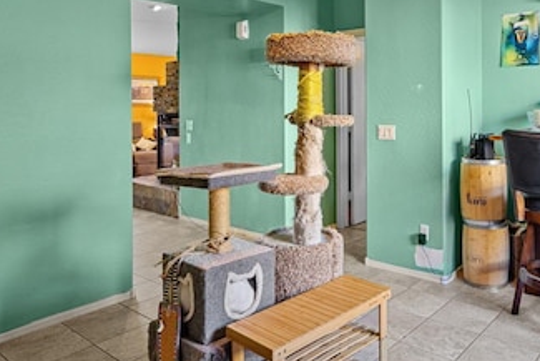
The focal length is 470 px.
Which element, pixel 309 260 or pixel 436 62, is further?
pixel 436 62

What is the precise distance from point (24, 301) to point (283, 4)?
2.79m

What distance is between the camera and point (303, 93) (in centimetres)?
238

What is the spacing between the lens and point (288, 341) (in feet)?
5.68

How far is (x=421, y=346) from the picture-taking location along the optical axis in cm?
252

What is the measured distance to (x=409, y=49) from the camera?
3297mm

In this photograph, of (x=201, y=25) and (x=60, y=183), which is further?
(x=201, y=25)

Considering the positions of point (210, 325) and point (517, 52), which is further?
point (517, 52)

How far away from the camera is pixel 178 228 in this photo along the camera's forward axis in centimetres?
520

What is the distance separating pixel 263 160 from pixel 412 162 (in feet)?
5.09

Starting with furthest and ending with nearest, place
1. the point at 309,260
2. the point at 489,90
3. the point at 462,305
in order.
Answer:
the point at 489,90 → the point at 462,305 → the point at 309,260

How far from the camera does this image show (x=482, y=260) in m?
3.15

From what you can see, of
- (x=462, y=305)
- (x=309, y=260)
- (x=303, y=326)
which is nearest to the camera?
(x=303, y=326)

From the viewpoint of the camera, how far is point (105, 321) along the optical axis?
10.3ft

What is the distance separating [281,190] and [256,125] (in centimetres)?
227

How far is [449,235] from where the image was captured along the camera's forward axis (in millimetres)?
3374

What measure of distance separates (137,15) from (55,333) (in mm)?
5253

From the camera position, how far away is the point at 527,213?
250 cm

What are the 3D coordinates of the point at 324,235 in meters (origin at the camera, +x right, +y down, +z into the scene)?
(0.30, 0.27, 2.47)

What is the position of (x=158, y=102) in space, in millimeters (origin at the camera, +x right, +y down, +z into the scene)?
(-1684, -1275, 7920)

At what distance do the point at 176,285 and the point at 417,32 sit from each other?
7.80 feet

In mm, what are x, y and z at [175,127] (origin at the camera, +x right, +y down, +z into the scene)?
(-1360, -842, 7568)

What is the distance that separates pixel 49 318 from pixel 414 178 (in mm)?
2428
